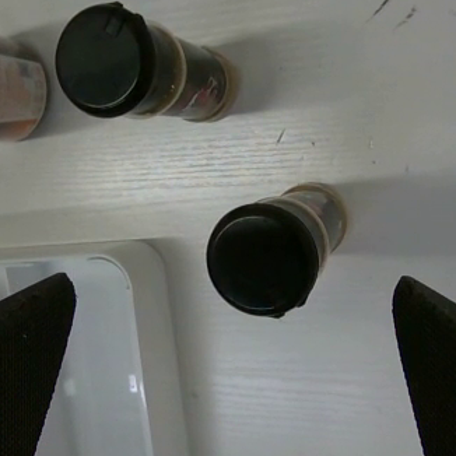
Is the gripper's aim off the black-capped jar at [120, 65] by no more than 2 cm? No.
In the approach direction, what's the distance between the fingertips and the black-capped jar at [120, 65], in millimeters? For the fingertips to be even with the black-capped jar at [120, 65], the arm must advance 87 mm.
